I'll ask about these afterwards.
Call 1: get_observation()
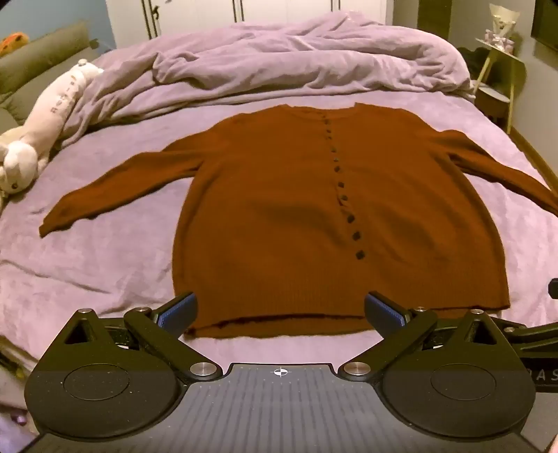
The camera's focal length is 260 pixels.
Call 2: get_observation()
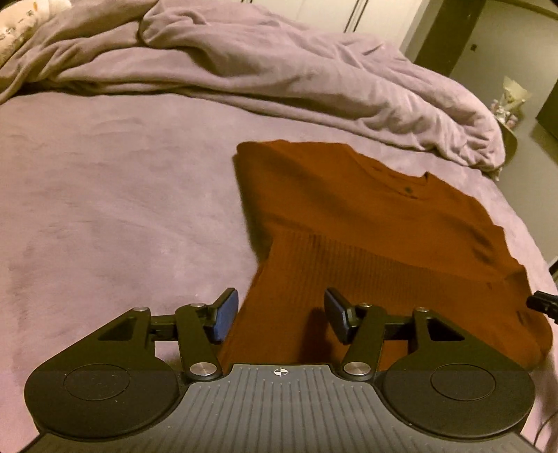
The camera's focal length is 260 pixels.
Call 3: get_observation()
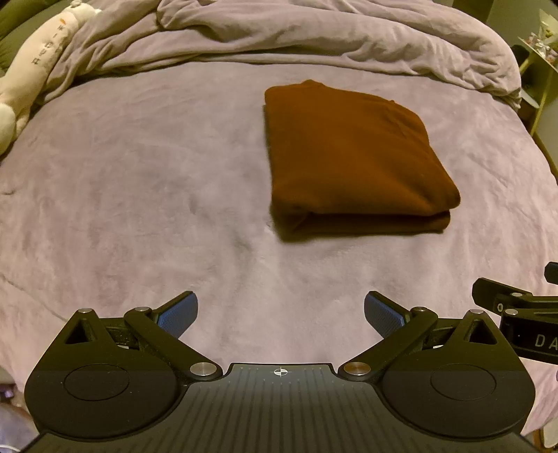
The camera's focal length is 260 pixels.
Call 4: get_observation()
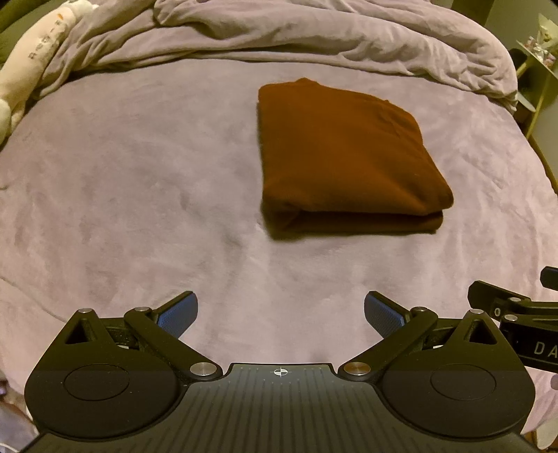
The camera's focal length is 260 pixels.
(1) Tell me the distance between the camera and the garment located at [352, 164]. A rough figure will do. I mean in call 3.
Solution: 11 inches
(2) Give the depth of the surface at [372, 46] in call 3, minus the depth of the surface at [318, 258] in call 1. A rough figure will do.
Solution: 6 inches
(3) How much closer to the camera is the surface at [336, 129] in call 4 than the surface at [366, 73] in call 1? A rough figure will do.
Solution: 13 inches
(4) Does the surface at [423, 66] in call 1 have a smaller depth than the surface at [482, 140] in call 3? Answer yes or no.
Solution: no
